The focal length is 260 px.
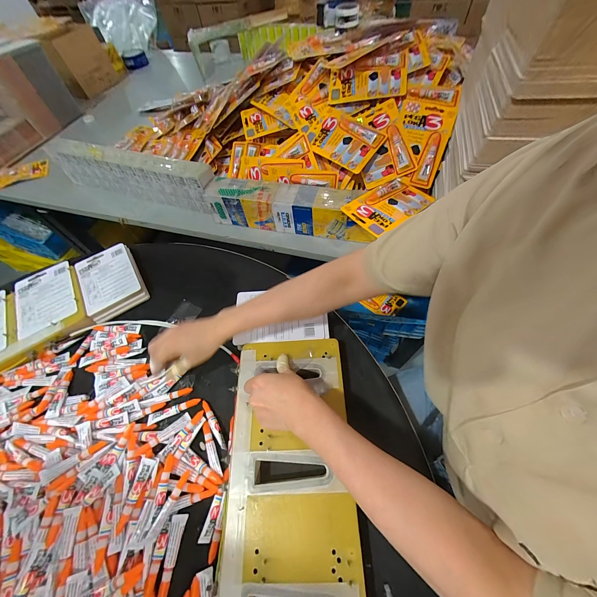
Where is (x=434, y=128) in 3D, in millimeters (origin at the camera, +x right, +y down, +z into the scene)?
(294, -367, 552)

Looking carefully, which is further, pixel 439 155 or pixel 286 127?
pixel 286 127

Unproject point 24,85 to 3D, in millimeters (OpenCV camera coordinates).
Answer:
(-980, -763, 917)

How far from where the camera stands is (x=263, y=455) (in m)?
0.36

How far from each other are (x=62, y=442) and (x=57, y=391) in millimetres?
100

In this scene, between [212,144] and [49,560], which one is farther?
[212,144]

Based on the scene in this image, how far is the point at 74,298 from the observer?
53.1 centimetres

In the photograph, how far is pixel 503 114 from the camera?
0.33 m

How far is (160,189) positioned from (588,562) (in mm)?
856

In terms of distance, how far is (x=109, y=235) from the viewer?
113.7 centimetres

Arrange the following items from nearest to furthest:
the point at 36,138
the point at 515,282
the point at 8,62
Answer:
the point at 515,282, the point at 8,62, the point at 36,138

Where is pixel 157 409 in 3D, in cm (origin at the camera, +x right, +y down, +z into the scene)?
(-24.2, 19.0, 43.7)

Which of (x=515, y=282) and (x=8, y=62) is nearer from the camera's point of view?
(x=515, y=282)

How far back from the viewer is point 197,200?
2.137 ft

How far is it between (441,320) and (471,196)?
0.428 ft

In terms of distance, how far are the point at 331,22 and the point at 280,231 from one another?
126.9 centimetres

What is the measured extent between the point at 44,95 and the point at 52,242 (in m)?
0.64

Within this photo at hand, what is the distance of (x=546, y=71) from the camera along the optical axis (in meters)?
0.29

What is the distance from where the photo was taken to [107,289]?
545mm

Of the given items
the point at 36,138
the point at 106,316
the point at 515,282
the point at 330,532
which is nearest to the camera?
the point at 515,282

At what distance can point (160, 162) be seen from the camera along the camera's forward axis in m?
0.62

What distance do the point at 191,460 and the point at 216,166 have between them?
0.73m

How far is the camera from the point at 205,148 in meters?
0.77
